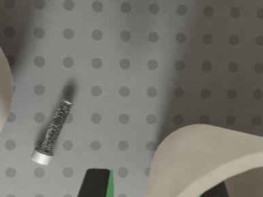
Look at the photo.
1. What distance is the surface at [171, 35] from the camera at? No need to be exact.
16 cm
2. Please report the distance between the lens and the bolt @ [52, 134]. No need to be exact.
16 cm
3. the depth at the surface at [206, 29]? No need to be exact.
16 cm
4. What depth does the camera see the surface at [101, 3] at? No need to be exact.
16 cm
